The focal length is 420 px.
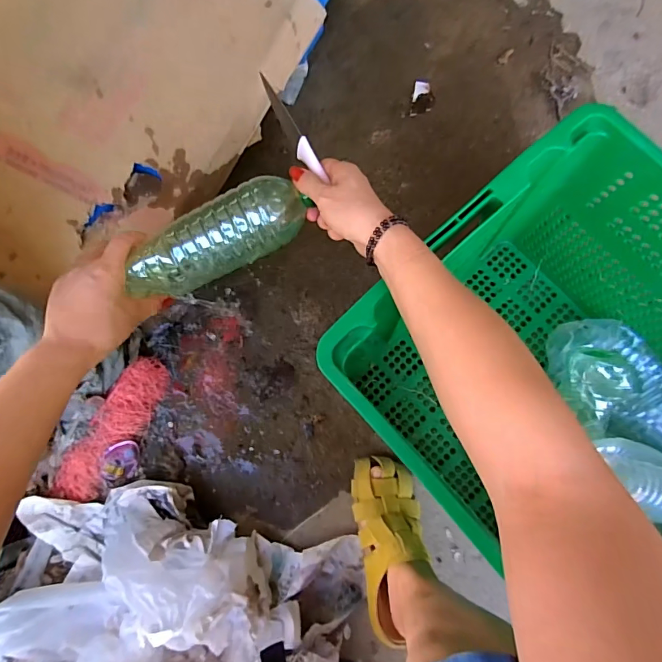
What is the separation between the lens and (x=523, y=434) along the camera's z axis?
0.895 ft

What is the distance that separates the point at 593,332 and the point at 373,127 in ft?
1.766

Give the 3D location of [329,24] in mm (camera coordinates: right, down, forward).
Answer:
(-3, -627, 852)

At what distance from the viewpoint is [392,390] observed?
2.305ft

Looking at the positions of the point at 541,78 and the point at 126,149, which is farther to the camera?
the point at 541,78

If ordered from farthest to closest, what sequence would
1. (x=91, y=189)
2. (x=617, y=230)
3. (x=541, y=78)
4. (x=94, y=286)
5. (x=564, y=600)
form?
(x=541, y=78) > (x=91, y=189) > (x=617, y=230) > (x=94, y=286) > (x=564, y=600)

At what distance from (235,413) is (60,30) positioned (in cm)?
69.4

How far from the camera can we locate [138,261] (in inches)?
17.17

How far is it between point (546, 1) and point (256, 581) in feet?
3.934

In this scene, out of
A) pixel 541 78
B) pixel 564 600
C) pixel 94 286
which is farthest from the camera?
pixel 541 78

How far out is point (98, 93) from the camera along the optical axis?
66.9cm

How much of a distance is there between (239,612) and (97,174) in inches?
26.40

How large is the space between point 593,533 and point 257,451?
21.85 inches

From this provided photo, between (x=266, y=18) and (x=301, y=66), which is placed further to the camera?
(x=301, y=66)

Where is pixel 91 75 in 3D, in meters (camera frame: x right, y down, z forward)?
(-0.385, -0.411, 0.671)

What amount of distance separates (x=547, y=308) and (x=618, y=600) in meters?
0.597

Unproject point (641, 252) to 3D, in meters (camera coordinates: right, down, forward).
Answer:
(0.397, -0.100, 0.533)

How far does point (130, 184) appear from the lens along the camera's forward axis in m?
0.661

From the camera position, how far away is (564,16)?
2.753 ft

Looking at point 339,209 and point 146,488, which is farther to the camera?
point 146,488

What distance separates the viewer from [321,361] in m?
0.413

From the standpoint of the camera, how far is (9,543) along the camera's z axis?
25.18 inches

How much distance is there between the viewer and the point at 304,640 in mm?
609
